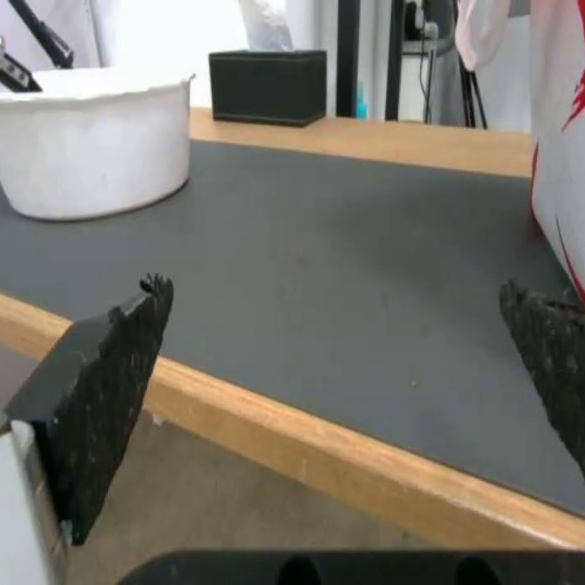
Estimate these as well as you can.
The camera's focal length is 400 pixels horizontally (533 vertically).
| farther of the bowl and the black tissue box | black tissue box |
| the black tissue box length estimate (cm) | 22.4 |
